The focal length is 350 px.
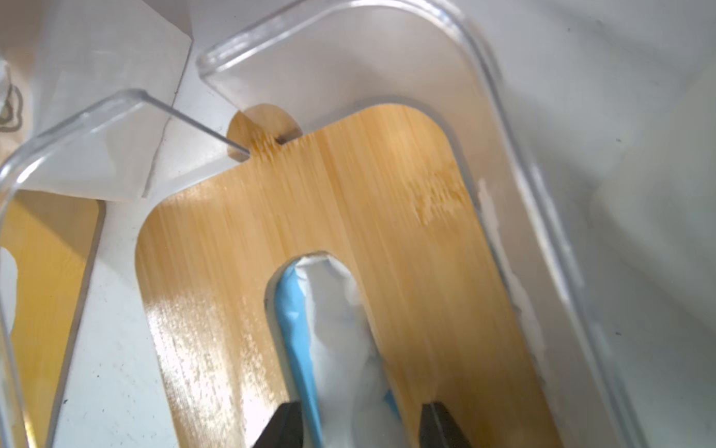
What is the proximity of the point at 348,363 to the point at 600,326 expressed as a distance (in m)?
0.115

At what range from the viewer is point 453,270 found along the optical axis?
97mm

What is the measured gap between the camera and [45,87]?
134mm

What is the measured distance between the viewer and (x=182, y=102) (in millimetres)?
195

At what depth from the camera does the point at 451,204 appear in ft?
0.323

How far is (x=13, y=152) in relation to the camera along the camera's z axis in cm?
13.3

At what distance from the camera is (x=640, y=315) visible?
147 mm

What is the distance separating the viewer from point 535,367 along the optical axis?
92mm

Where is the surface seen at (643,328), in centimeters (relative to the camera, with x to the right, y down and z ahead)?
(12.0, 4.1, 14.6)

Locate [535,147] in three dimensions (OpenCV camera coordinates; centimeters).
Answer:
(8.1, -3.3, 15.8)

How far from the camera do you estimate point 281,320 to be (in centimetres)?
10.8

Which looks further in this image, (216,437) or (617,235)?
(617,235)

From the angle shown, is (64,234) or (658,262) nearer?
(658,262)

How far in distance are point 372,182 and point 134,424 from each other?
7.49 inches

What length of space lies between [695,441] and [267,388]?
6.71 inches

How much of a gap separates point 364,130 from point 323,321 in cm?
5.5

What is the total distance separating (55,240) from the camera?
202 millimetres

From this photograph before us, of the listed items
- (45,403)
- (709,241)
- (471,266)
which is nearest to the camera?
(471,266)

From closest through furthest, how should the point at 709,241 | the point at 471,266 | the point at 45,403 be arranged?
1. the point at 471,266
2. the point at 709,241
3. the point at 45,403

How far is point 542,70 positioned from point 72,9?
0.649ft

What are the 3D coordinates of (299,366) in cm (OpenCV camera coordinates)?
(-1.8, 4.0, 10.5)

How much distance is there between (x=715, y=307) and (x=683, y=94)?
0.083 metres

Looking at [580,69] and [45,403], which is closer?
[580,69]
